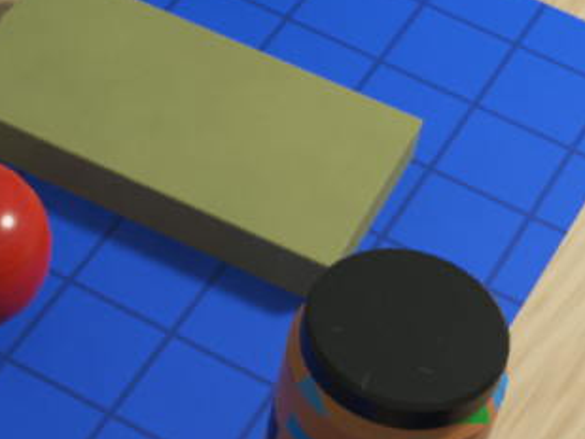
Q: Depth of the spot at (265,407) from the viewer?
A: 35.0in
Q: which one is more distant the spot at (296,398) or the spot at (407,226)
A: The spot at (407,226)
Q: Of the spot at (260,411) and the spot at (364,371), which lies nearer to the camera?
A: The spot at (364,371)
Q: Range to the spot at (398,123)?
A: 38.5in
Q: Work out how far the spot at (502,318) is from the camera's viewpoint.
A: 29.7in
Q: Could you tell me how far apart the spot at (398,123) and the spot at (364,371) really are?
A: 10.5in
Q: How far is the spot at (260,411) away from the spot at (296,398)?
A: 5.5in
